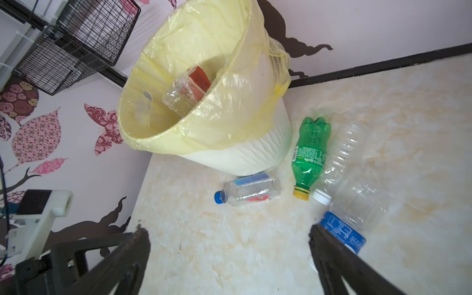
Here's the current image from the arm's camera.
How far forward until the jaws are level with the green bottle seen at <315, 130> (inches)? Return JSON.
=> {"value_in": 9.8}
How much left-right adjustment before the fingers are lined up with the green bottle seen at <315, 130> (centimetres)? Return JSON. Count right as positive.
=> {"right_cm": 18.2}
